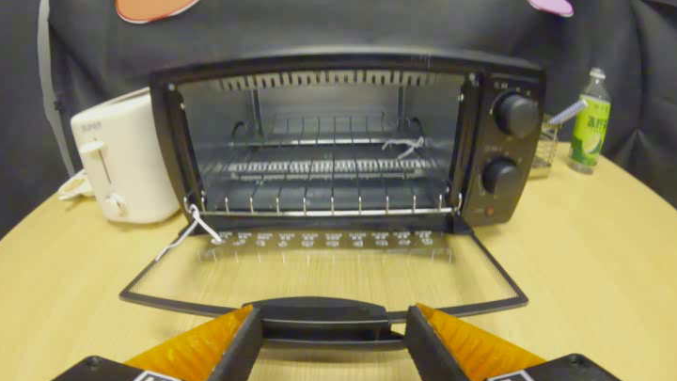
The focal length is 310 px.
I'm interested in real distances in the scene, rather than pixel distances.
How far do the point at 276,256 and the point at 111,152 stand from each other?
20.7cm

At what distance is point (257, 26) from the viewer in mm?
535

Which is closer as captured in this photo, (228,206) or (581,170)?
(228,206)

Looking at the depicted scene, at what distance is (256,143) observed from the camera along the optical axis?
0.400m

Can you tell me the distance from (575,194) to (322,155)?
1.187 feet

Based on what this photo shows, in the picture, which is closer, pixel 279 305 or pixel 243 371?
pixel 243 371

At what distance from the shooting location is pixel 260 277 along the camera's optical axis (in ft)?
0.775

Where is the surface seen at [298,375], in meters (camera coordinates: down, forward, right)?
(0.131, 0.157, -0.024)

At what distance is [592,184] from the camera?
367 millimetres

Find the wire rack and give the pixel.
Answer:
(328, 168)

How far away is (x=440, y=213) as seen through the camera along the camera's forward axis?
25.7 cm

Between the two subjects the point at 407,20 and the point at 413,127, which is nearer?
the point at 413,127

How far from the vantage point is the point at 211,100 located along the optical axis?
0.269 m

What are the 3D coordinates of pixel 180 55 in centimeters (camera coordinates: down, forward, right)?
(-33.5, 54.0, -33.8)

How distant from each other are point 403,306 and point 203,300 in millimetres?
153

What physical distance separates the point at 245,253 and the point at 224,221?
1.52 inches

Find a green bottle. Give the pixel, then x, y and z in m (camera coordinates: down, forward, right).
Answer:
[590, 122], at (-0.131, 0.367, 0.411)

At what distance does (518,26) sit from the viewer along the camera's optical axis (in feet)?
1.744

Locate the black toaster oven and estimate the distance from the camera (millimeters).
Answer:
(347, 135), 429 millimeters

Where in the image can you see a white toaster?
(121, 159)

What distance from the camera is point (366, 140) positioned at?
41.0 cm
